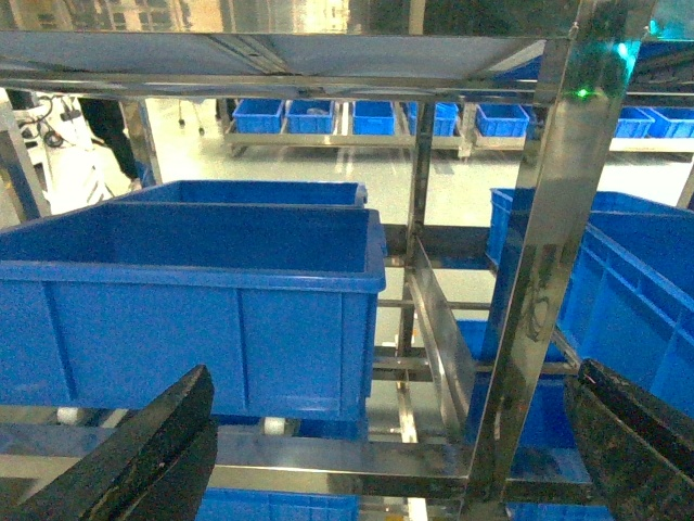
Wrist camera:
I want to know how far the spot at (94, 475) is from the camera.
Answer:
approximately 6.6 centimeters
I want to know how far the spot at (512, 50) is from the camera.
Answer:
approximately 30.4 centimeters
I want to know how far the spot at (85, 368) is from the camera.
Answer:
approximately 46.2 centimeters
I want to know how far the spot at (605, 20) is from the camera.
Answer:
approximately 22.0 centimeters
